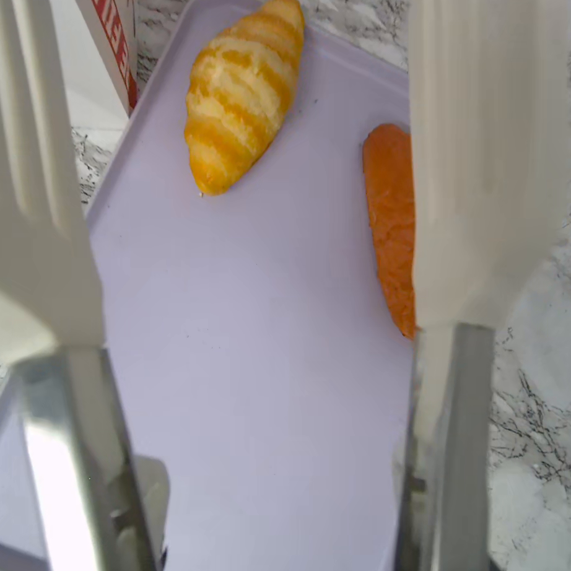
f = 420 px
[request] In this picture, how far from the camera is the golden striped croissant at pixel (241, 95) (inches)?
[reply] 10.1 inches or so.
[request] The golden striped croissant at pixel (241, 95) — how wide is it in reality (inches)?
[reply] I'd estimate 2.6 inches.
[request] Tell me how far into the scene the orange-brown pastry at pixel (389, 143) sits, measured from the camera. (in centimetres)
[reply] It's roughly 28.5 centimetres from the lens.
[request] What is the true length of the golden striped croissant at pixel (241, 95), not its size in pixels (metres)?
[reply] Around 0.112 metres long.
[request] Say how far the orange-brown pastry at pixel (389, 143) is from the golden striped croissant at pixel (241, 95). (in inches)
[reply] Somewhere around 4.1 inches.
